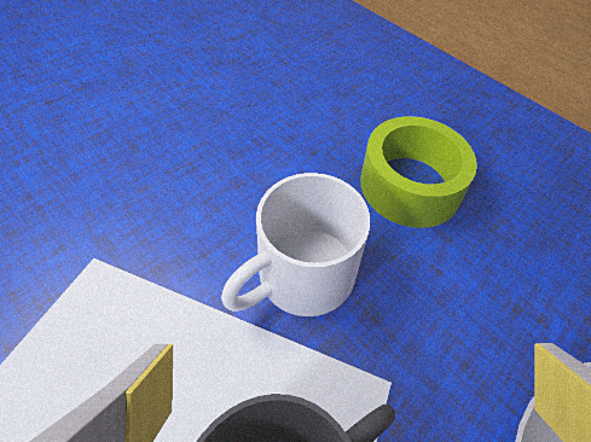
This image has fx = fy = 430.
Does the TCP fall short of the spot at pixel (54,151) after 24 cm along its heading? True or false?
True
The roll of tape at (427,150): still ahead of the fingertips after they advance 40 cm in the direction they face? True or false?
False
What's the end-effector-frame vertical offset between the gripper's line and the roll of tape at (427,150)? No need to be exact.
Looks like 8 cm up.
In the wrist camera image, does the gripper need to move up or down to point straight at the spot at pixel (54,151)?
The answer is up.
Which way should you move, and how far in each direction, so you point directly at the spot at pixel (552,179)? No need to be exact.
The move is 24 cm right and 5 cm up.
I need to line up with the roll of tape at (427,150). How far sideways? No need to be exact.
About 10 cm right, I think.
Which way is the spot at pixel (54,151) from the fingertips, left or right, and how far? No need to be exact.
27 cm left, roughly.
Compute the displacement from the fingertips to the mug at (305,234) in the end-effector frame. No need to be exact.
Head 3 cm left, 0 cm up and 25 cm forward.
